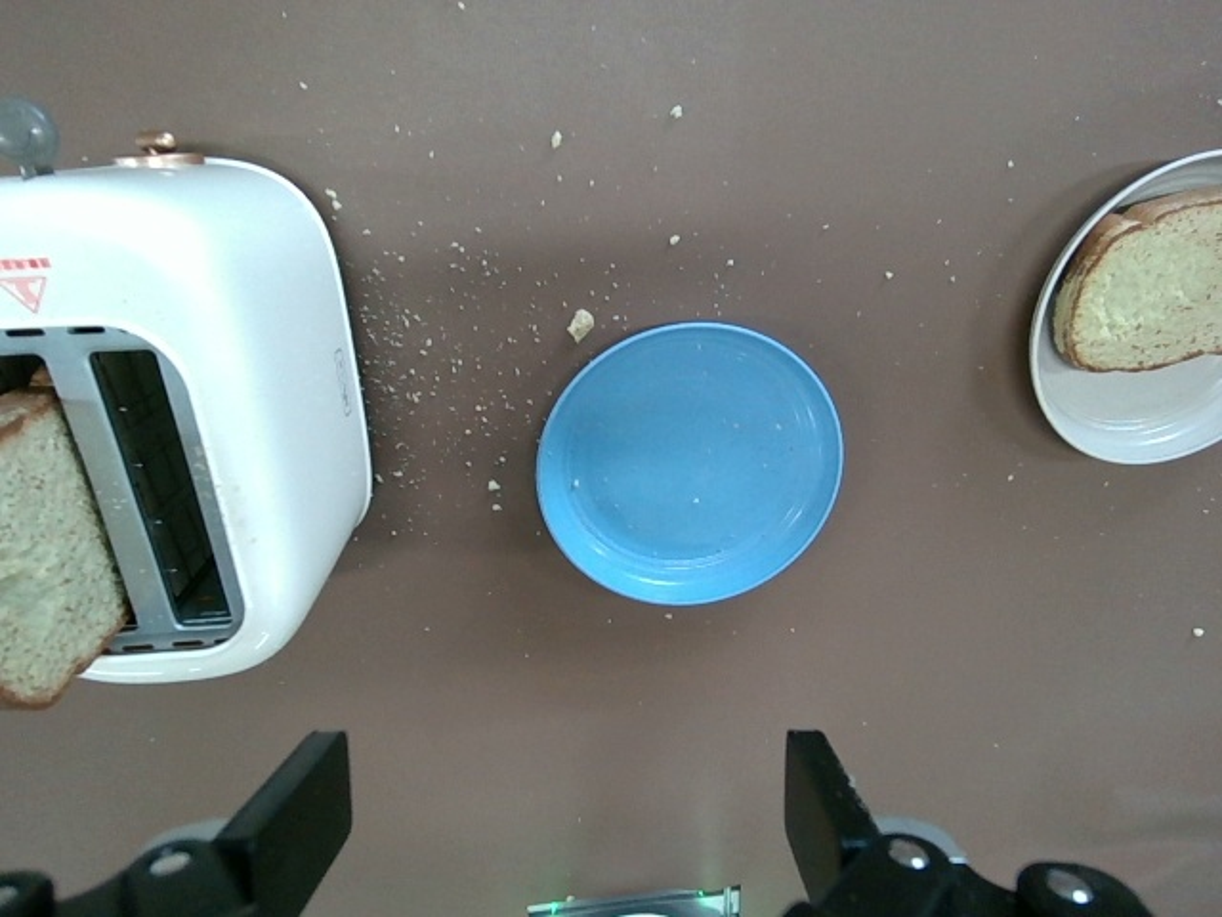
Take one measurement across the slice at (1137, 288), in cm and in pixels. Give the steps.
Physical size ≈ 10.4 cm
Opposite edges: (1137, 205), (1137, 369)
Size in pixels = 369 − 205 = 164 px
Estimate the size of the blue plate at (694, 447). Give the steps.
Physical size ≈ 19.4 cm
Opposite edges: (539, 464), (841, 464)
Size in pixels = 841 − 539 = 302 px
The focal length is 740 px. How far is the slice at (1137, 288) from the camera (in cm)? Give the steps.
Distance = focal length × physical size / size in pixels = 740 × 10.4 / 164 = 46.9 cm
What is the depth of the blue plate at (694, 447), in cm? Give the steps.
Distance = focal length × physical size / size in pixels = 740 × 19.4 / 302 = 47.5 cm
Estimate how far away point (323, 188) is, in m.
0.409
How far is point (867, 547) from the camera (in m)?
0.537
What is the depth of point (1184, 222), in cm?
42.3
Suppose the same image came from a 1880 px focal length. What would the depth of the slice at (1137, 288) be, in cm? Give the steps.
Distance = focal length × physical size / size in pixels = 1880 × 10.4 / 164 = 119.2 cm
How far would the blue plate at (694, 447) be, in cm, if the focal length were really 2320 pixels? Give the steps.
Distance = focal length × physical size / size in pixels = 2320 × 19.4 / 302 = 149.0 cm
